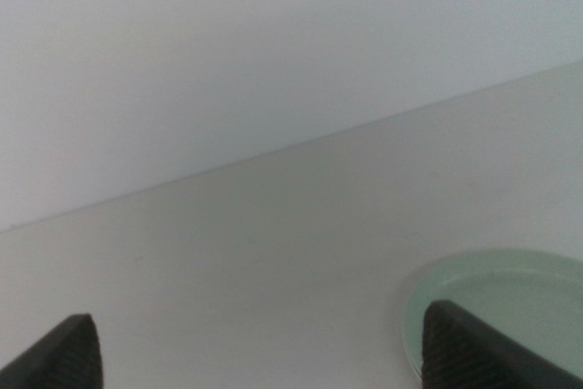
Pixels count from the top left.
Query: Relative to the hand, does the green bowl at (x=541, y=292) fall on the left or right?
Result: Right.
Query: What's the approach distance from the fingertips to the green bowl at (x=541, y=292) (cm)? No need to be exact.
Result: 29 centimetres.
